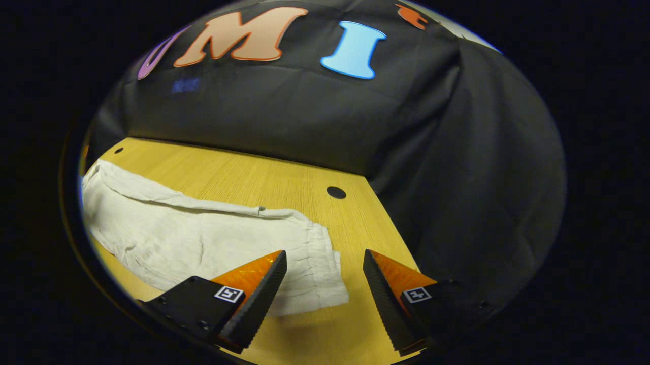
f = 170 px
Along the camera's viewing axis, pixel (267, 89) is 36 centimetres out.
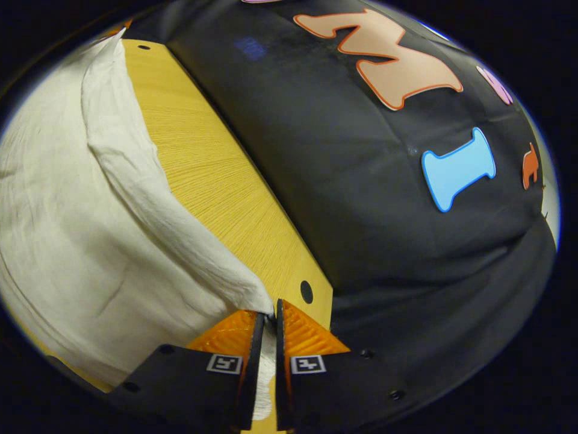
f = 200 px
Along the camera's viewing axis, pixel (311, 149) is 40 centimetres out.
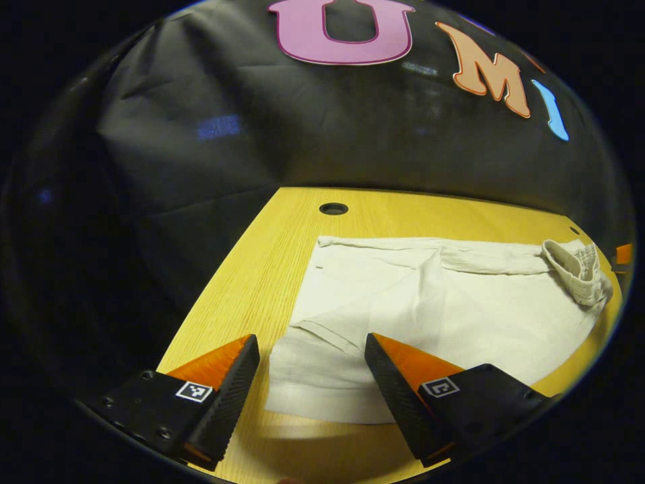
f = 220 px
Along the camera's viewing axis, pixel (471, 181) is 43 centimetres out.
